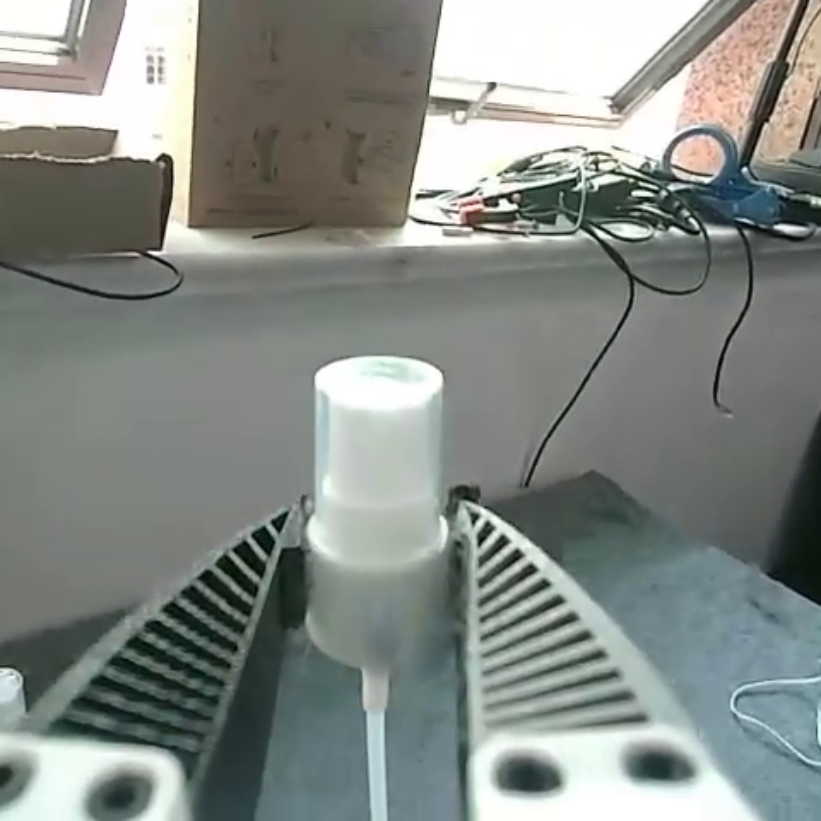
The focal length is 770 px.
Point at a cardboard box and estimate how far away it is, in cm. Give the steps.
Position in the image: (300, 94)
Edge pixels: (168, 113), (423, 113)
Apparent size = 423 − 168 = 255 px
Actual size ≈ 18.5 cm
Depth = focal length × actual size / apparent size = 770 × 18.5 / 255 = 55.9 cm
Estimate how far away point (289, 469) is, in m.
0.608
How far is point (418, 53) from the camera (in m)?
0.554
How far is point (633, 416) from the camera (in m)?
0.857
